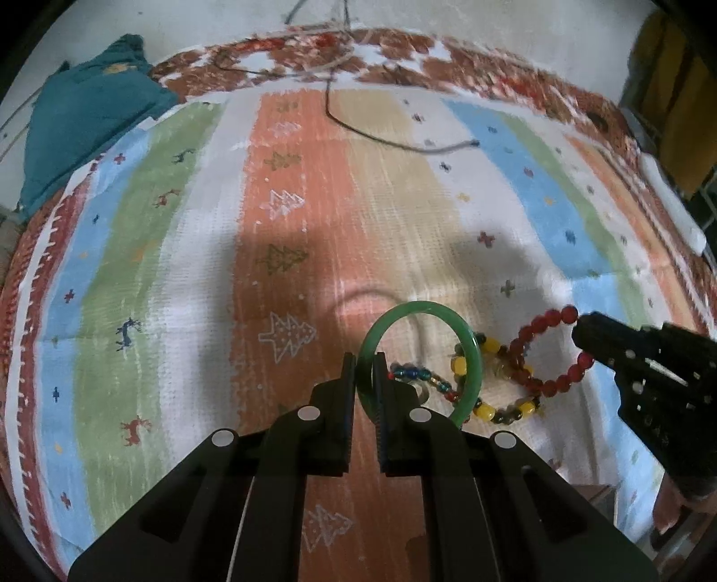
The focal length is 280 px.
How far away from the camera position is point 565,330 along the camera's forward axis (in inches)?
8.48

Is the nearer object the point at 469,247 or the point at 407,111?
the point at 469,247

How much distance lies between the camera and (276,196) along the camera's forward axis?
250 mm

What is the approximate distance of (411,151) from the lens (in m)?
0.306

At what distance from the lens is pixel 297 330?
195 millimetres

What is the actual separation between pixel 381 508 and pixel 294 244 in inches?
8.44

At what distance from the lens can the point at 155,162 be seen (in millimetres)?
265

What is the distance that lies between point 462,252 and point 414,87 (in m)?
0.409

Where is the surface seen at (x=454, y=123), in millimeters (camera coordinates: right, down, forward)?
(145, -275, 361)

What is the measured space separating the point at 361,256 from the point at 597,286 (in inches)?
11.22

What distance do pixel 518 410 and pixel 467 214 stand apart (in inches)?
7.76

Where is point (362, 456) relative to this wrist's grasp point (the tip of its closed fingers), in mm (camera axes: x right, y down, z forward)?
(0, 71, 28)

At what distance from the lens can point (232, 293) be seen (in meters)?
0.198

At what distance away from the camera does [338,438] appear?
0.073 m

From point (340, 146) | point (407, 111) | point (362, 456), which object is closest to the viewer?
point (362, 456)

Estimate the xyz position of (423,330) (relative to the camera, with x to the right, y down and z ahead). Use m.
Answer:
(0.046, 0.027, 0.207)

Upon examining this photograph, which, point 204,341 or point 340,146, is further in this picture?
point 340,146

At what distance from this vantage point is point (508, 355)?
0.203 m

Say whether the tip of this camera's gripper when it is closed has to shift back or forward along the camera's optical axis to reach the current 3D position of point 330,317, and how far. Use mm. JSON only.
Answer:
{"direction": "forward", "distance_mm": 72}

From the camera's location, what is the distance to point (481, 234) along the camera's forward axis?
25.5cm

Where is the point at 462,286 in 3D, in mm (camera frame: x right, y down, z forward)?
(85, -8, 226)

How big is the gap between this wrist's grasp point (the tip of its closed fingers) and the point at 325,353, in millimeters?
66

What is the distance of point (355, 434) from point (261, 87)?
1.766ft

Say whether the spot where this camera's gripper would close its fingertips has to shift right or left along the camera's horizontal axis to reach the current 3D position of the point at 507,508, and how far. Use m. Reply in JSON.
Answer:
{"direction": "right", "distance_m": 0.034}

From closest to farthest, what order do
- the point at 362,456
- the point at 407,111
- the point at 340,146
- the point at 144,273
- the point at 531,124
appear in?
the point at 362,456, the point at 144,273, the point at 340,146, the point at 407,111, the point at 531,124

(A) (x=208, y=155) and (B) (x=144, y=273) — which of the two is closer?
(B) (x=144, y=273)

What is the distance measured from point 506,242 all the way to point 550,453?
209 mm
